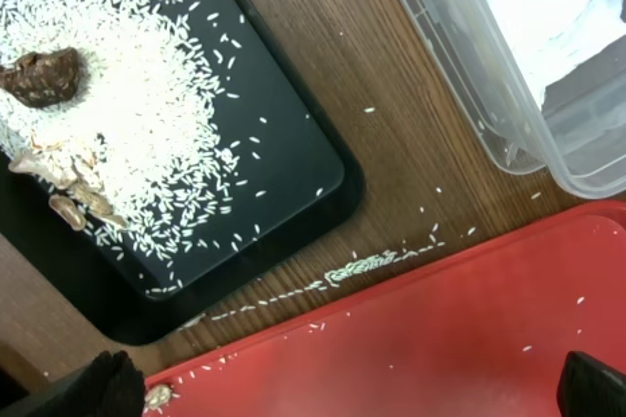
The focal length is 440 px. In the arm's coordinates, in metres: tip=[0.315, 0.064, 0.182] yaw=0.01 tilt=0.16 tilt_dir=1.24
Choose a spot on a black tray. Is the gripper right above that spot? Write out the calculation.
Black tray: at (306, 164)
Spot straight below the gripper: (334, 182)
Error right in the image: about -0.017 m
Error up in the image: about 0.011 m
Image right, in the arm's axes = (cos(yaw), sin(yaw)) = (cos(0.01), sin(0.01)) = (1.000, 0.010)
Image up, in the arm's axes = (-sin(yaw), cos(yaw)) = (-0.010, 1.000)
Move = error right * image right + error up * image up = -0.017 * (1.000, 0.010) + 0.011 * (-0.010, 1.000) = (-0.017, 0.011) m
New position = tip + move = (0.315, 0.064) + (-0.017, 0.011) = (0.298, 0.075) m
Distance to move = sqrt((-0.017)^2 + 0.011^2) = 0.02025 m
Lined up (within 0.02 m)? 0.02025 >= 0.02, so no
